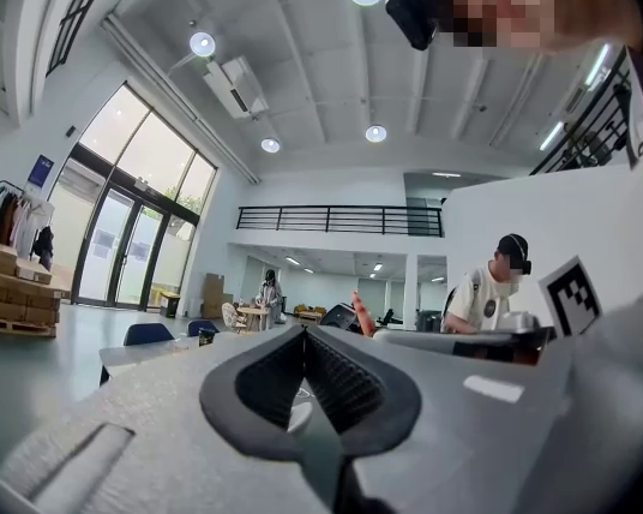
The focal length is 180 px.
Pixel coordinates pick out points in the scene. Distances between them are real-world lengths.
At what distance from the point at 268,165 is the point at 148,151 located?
3.85 meters

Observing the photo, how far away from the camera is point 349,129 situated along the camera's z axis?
4.85m

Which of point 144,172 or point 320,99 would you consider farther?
point 320,99

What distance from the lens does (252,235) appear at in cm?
519.7

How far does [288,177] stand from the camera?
5522 mm

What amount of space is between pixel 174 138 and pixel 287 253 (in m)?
4.88

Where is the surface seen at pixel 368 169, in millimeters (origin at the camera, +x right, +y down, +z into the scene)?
(1450, -2573, 4992)

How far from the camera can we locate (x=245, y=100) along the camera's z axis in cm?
275.0

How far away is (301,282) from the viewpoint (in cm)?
902.0

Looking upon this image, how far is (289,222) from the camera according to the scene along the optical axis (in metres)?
5.21

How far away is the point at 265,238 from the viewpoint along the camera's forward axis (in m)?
5.10

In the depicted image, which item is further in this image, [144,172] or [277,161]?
[277,161]

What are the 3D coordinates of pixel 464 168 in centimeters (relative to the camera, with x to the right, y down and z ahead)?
(445.8, -258.1, 443.5)

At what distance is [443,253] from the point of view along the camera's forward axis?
399.4 centimetres

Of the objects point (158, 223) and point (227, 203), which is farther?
point (227, 203)

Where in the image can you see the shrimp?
(365,314)

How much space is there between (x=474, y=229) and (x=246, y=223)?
6068 millimetres

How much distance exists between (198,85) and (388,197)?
5900 millimetres
